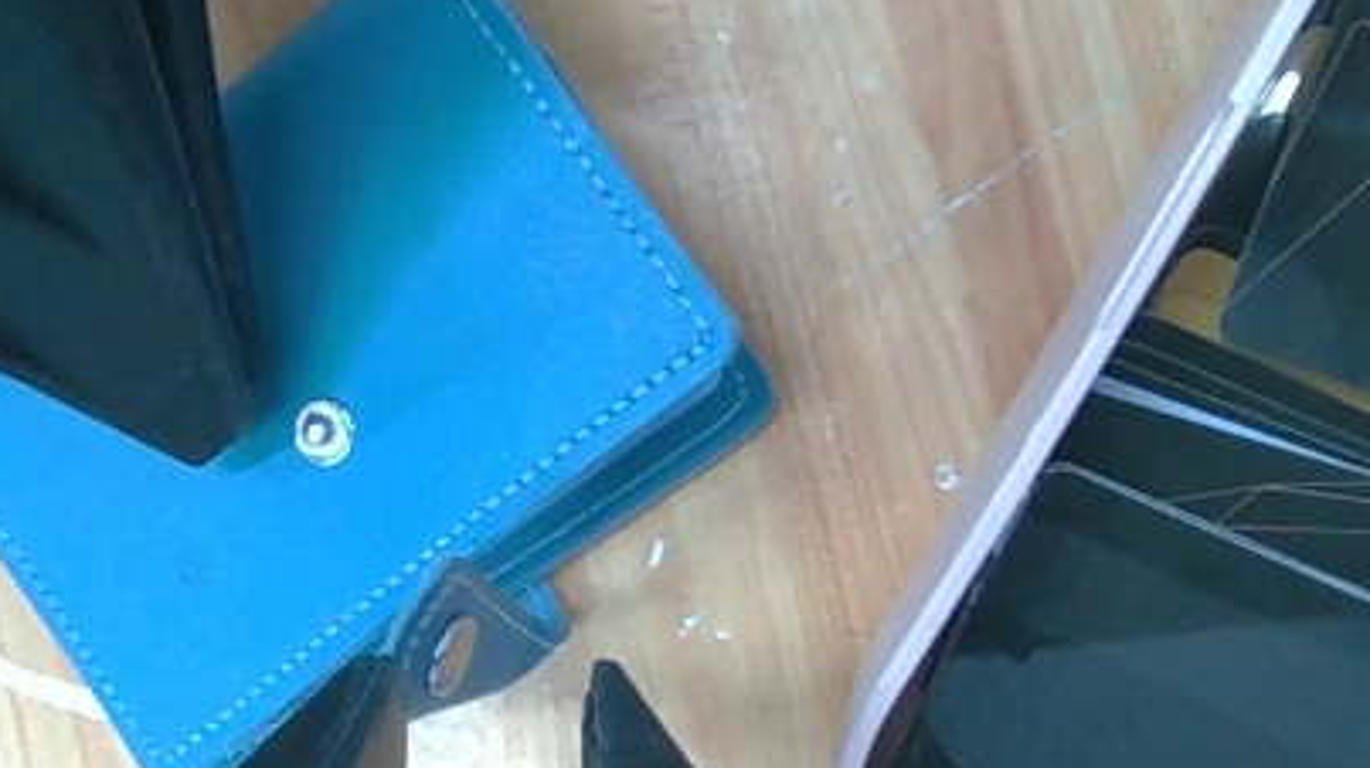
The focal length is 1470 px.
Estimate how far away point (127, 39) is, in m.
0.14
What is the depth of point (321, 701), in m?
0.13
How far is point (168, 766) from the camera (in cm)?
20.2
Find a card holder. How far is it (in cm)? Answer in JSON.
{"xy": [508, 355], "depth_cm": 18.2}
